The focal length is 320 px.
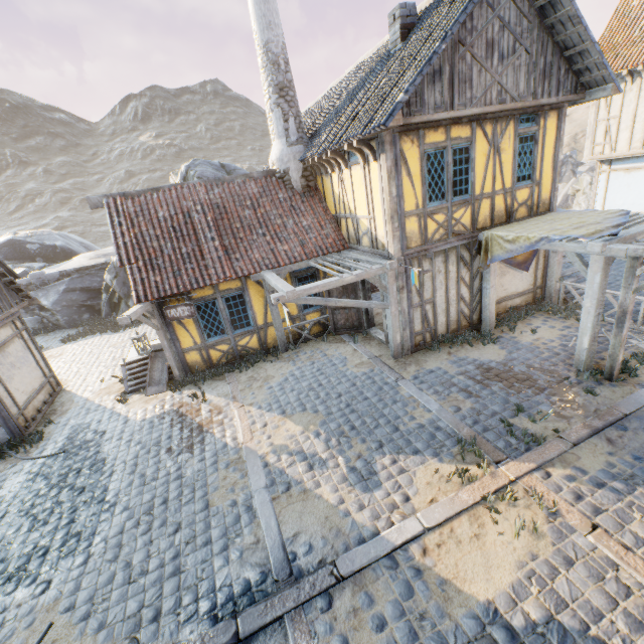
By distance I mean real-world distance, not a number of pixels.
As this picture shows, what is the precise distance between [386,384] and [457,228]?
465cm

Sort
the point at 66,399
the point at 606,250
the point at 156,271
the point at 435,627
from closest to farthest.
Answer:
1. the point at 435,627
2. the point at 606,250
3. the point at 156,271
4. the point at 66,399

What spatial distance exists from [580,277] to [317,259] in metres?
9.32

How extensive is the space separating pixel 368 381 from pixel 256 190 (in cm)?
744

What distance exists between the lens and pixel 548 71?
8.05m

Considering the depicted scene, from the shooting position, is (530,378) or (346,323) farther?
(346,323)

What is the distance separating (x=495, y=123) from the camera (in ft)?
26.9

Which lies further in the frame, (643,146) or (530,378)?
(643,146)

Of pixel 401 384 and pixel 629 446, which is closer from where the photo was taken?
pixel 629 446

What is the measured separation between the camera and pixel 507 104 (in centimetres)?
784

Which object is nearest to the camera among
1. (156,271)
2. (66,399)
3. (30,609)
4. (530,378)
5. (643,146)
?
(30,609)

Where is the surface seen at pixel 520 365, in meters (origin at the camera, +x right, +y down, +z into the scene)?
(5.04, 1.11, 8.16)

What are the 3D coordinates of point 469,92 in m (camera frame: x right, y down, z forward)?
(3.40, -5.30, 7.43)

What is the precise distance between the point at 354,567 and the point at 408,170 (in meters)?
7.93

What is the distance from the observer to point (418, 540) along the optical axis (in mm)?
4770

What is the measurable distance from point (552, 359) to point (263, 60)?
12.2 m

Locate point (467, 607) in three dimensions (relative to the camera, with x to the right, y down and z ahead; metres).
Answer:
(1.79, 3.51, 3.97)

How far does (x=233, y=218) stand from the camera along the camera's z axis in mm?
10547

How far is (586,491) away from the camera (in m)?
5.00

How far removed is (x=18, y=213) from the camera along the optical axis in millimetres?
53500

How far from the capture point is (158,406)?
30.7 ft

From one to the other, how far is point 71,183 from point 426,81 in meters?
80.3

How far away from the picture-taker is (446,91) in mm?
7172
